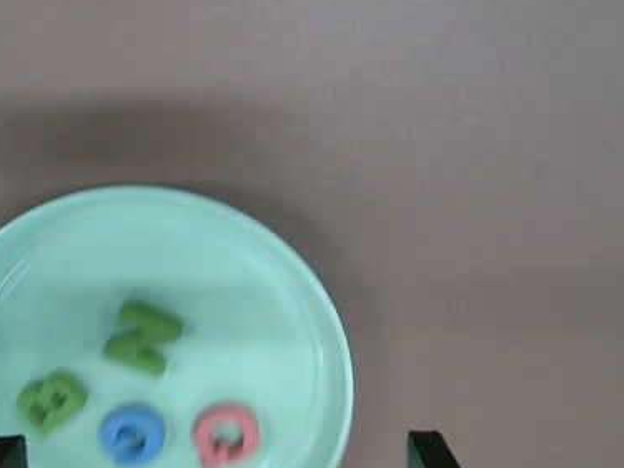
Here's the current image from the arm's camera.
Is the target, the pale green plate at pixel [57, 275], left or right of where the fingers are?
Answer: The pale green plate at pixel [57, 275]? left.
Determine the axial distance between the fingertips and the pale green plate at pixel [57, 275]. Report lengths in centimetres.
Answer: About 14.4 centimetres along the axis.
